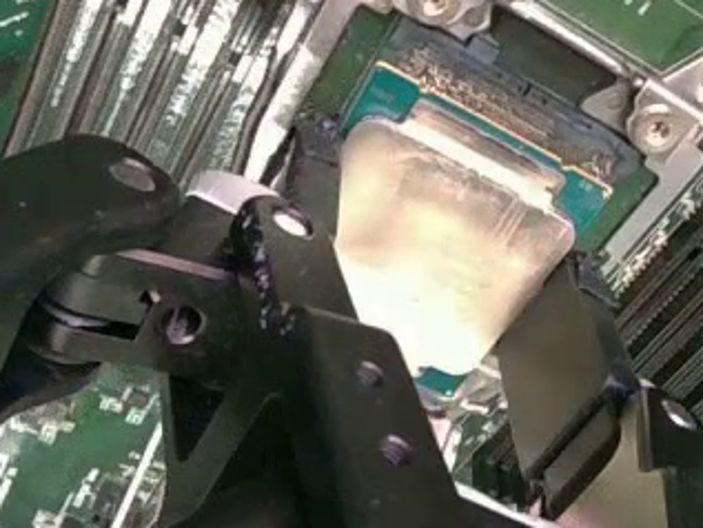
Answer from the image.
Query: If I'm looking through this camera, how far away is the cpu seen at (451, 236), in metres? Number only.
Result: 0.145
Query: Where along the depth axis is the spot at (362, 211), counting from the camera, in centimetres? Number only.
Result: 14.3
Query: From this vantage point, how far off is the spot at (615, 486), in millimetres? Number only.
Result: 108
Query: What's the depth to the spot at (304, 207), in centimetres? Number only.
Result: 12.4
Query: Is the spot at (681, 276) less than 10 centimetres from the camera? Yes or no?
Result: no
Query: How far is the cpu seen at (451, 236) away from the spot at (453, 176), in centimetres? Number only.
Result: 1.1
